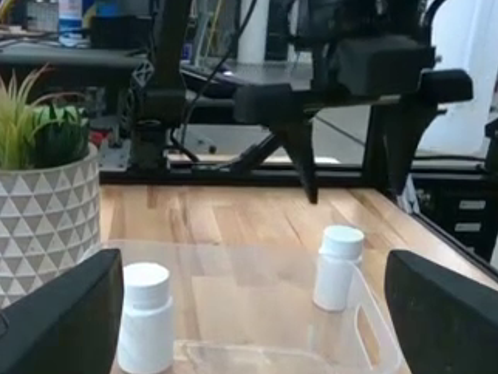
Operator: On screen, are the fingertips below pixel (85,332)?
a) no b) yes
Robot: a)
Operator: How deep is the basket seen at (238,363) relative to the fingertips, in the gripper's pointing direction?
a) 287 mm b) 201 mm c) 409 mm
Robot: b)
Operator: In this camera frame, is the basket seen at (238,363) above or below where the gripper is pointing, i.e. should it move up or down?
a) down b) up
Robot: a)
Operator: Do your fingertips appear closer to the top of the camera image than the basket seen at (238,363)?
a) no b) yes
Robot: b)
